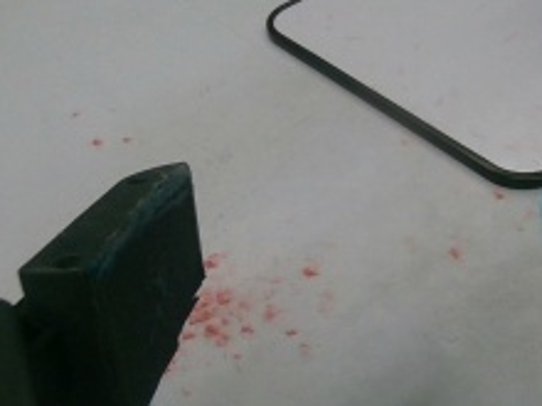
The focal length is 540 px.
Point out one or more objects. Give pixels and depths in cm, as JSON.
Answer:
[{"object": "whiteboard", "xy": [506, 47], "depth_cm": 21.7}]

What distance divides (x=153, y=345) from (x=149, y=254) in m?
0.015

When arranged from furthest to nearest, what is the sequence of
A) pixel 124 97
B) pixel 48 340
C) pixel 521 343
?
1. pixel 124 97
2. pixel 521 343
3. pixel 48 340

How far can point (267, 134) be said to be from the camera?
0.213 meters

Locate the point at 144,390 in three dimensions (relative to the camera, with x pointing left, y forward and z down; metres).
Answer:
(0.020, 0.087, 0.030)

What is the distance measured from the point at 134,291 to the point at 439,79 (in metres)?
0.166

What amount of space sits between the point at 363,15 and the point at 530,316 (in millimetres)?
166

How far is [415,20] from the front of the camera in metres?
0.241

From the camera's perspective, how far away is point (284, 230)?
0.180 metres

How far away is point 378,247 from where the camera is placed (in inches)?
6.59

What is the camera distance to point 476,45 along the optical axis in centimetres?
22.1

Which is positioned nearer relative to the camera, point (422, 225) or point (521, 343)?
point (521, 343)

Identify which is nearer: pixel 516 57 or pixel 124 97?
pixel 516 57

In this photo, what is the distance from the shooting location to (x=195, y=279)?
11.4 centimetres

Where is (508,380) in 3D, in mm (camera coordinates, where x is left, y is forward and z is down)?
(-62, 131, 47)

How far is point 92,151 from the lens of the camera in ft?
0.740

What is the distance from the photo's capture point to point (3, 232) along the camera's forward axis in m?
0.204

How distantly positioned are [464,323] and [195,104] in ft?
0.475
